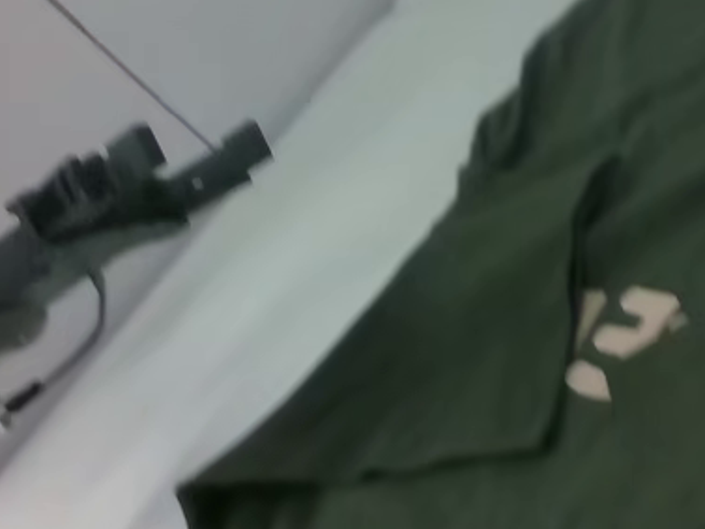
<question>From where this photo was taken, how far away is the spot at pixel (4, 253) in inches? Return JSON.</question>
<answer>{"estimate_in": 21.2}</answer>
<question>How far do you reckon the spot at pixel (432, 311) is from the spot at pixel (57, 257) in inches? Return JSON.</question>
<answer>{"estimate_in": 7.2}</answer>
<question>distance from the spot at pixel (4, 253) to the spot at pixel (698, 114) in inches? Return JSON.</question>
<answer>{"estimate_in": 13.1}</answer>
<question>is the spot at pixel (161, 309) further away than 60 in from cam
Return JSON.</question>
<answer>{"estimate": false}</answer>
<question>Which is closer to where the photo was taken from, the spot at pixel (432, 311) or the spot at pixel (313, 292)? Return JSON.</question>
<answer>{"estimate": "spot at pixel (432, 311)"}</answer>
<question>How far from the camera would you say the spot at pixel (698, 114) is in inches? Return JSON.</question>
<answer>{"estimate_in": 21.1}</answer>
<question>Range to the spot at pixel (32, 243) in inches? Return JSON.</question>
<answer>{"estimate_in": 20.9}</answer>
